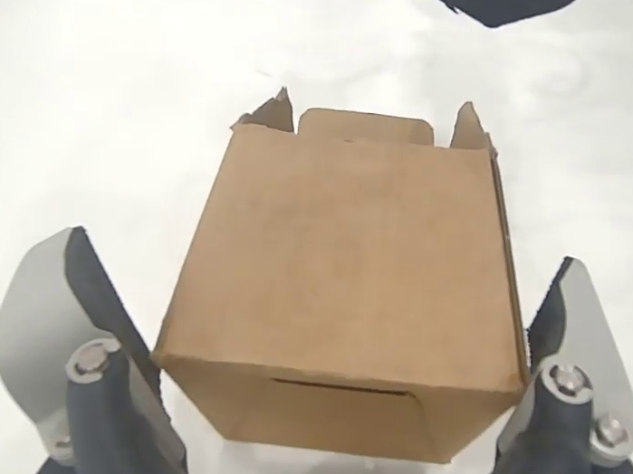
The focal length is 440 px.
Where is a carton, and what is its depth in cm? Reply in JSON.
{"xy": [345, 262], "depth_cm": 9.8}
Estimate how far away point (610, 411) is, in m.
0.08
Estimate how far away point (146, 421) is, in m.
0.08
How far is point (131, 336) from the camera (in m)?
0.10
